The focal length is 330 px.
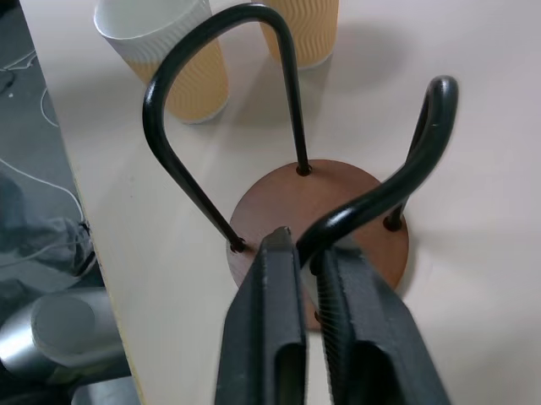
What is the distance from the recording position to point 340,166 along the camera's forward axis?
211 mm

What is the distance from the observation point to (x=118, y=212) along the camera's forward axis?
23.6 cm

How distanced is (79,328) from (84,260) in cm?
68.2

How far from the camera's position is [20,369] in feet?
1.004

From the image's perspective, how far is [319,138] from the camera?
0.758 ft

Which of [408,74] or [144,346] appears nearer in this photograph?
[144,346]

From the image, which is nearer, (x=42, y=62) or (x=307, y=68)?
(x=307, y=68)

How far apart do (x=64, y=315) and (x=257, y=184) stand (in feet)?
0.892

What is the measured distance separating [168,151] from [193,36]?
3.5 centimetres

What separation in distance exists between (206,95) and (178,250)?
0.114m

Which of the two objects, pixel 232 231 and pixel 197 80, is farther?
pixel 197 80

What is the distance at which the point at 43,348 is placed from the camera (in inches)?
12.22

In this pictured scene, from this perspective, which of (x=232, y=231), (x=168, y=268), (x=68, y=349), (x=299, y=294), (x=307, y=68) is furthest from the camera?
(x=68, y=349)

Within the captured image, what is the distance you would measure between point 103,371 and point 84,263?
676 mm

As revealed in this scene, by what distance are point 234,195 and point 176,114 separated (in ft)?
0.287

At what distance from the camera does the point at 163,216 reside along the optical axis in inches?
8.99

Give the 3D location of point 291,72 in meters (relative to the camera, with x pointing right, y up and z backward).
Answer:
(0.010, 0.053, -0.137)

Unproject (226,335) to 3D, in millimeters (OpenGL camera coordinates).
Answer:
(-8, -26, -64)

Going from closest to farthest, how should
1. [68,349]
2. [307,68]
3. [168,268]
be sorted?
[168,268]
[307,68]
[68,349]

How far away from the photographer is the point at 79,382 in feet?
1.121

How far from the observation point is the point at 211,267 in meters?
0.205

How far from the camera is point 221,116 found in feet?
0.853

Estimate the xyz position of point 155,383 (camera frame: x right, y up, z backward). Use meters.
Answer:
(-0.062, -0.102, -0.185)
